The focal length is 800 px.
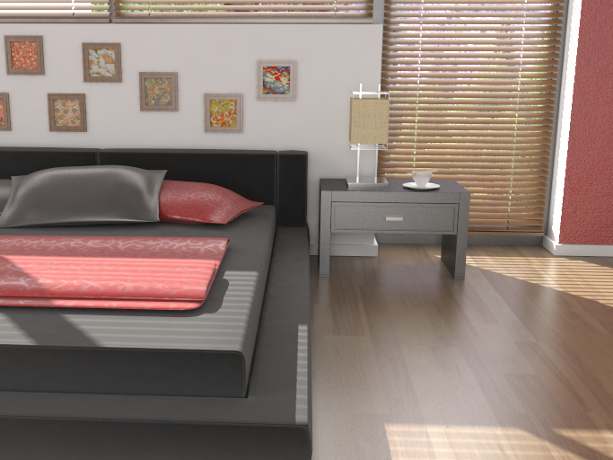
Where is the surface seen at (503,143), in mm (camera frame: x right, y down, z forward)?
(1074, -473, 4457)

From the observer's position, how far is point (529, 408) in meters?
2.46

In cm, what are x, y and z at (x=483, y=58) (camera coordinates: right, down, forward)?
(96, -93, 444)

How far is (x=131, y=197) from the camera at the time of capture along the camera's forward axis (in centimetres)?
347

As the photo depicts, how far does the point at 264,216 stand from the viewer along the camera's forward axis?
373cm

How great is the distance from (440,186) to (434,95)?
679 mm

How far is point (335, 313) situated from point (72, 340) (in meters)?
1.48

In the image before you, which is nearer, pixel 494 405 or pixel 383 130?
pixel 494 405

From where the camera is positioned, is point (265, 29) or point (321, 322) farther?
point (265, 29)

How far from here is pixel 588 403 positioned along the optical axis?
2.51 m

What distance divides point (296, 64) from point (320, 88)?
18 cm

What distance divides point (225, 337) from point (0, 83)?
2.67m

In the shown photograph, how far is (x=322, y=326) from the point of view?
10.4ft

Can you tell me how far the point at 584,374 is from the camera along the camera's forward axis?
275cm

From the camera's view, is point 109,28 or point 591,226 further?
point 591,226

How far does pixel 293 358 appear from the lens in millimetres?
2308

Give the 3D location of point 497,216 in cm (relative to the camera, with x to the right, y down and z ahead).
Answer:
(107, -8, 456)

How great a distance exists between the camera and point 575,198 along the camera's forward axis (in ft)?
14.3

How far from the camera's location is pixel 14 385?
6.64 ft

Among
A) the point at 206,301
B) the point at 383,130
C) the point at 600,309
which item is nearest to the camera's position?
the point at 206,301

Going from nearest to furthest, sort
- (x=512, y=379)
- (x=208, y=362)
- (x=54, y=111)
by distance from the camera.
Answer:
(x=208, y=362) < (x=512, y=379) < (x=54, y=111)

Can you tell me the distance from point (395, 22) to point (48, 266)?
8.25ft

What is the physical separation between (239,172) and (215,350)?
2.11 meters
